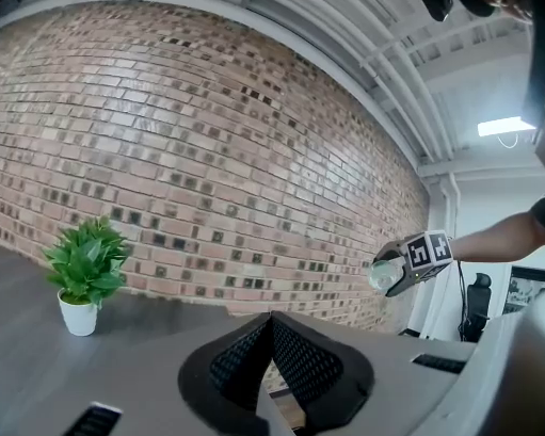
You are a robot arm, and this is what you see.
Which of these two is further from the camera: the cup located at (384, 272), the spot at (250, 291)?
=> the spot at (250, 291)
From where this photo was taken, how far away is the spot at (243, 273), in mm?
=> 683 millimeters
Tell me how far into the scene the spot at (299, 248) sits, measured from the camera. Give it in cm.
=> 81.8 centimeters
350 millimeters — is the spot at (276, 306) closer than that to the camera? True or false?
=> false
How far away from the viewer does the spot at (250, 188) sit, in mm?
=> 704 millimeters
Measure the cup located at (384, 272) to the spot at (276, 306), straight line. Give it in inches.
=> 22.9 inches
